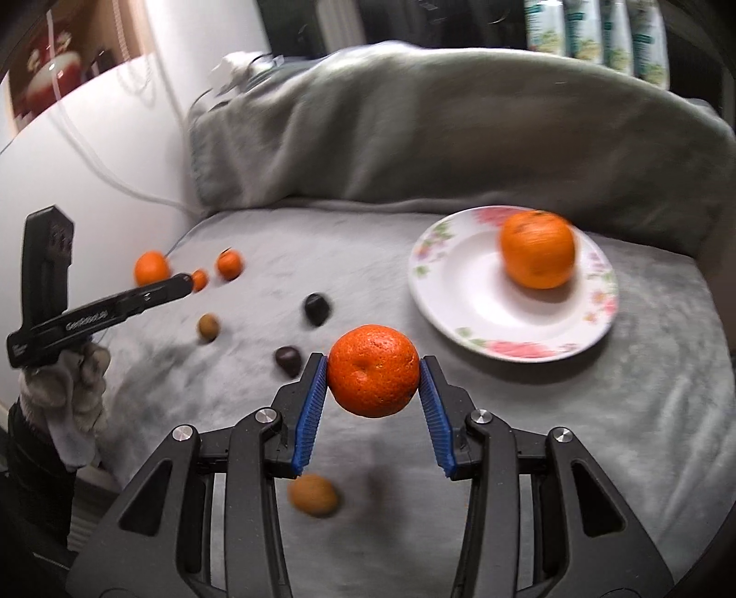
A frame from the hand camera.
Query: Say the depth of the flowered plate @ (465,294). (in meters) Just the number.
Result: 0.227
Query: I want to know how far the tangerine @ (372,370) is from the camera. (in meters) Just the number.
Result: 0.106
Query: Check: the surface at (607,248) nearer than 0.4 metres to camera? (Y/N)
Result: Y.
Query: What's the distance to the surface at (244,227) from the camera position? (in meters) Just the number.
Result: 0.411
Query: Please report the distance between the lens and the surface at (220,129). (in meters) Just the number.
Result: 0.366
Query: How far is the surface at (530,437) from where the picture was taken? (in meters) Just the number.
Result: 0.070
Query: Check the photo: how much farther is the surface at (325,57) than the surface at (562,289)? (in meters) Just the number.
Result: 0.063
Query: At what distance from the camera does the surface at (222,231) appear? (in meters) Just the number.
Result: 0.424
